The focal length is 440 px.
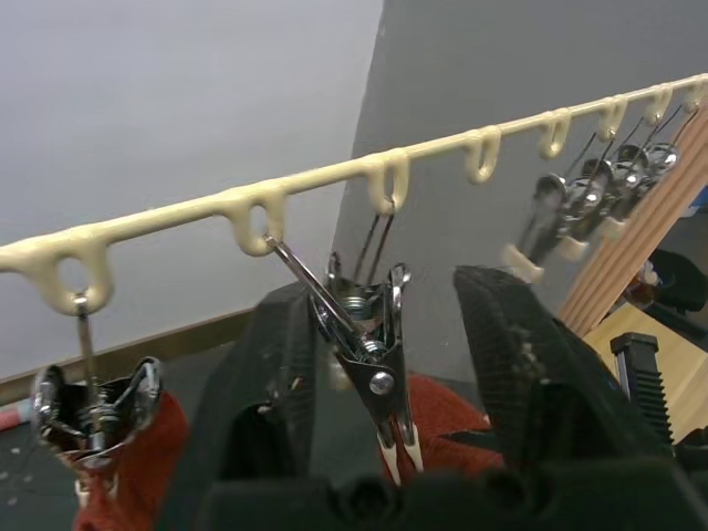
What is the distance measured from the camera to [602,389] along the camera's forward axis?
0.065 meters

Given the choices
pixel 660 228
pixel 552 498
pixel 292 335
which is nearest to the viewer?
pixel 552 498

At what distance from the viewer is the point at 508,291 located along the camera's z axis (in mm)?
85

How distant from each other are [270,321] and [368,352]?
1.07 inches

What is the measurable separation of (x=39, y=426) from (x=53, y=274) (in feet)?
0.224

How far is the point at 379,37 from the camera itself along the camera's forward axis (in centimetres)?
87.8

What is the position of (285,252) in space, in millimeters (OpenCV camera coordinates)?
(-18, -2, 113)

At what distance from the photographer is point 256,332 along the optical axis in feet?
0.261

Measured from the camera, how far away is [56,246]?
0.091 metres

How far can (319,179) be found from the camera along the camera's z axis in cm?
11.5

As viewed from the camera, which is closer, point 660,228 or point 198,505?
point 198,505

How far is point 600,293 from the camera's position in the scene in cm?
48.4

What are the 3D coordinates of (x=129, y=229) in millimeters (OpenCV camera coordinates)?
(-50, -7, 96)

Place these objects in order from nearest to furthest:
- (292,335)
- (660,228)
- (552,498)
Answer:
(552,498) < (292,335) < (660,228)

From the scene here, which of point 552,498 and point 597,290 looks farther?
point 597,290

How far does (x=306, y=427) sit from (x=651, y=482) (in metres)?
0.050

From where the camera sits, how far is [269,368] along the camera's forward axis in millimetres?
70

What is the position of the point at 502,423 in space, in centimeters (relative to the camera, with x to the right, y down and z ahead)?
(2.5, 2.8, 7.5)

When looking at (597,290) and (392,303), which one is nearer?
(392,303)

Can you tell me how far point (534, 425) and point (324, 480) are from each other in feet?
0.112

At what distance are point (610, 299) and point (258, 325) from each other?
50.1 cm

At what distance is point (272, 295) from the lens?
0.093 metres

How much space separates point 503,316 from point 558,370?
0.043 ft
